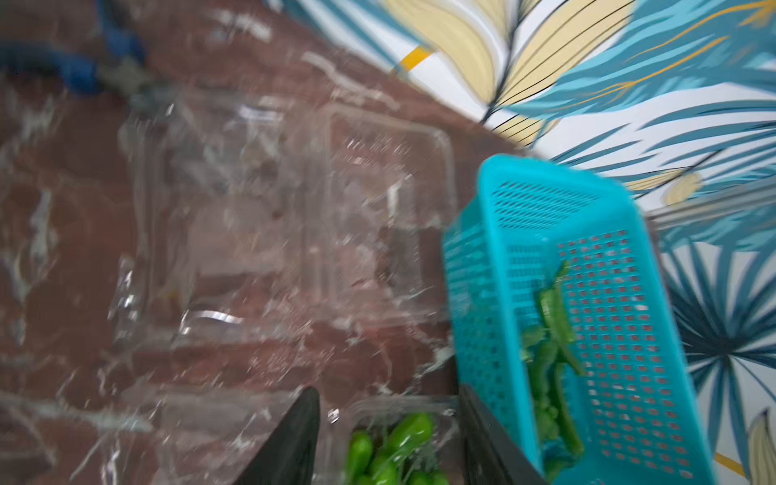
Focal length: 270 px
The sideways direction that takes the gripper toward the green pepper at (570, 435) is right.
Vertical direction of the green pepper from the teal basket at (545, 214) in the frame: down
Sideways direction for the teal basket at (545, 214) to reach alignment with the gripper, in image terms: left.
